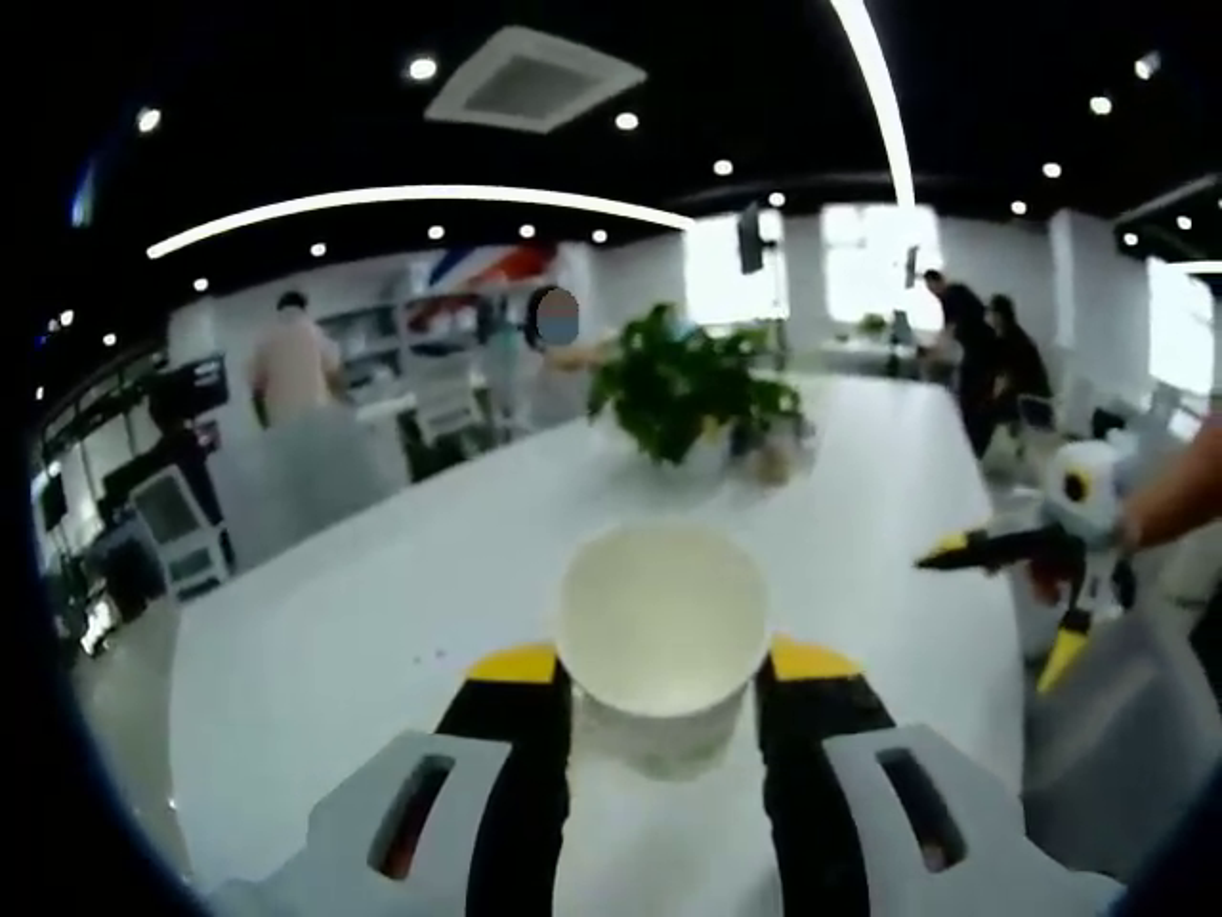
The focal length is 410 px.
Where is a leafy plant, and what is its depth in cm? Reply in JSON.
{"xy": [673, 386], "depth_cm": 62.2}
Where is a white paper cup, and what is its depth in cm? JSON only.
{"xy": [673, 581], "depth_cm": 12.1}
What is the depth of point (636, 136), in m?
3.042
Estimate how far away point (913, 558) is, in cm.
46.7
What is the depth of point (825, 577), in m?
0.468
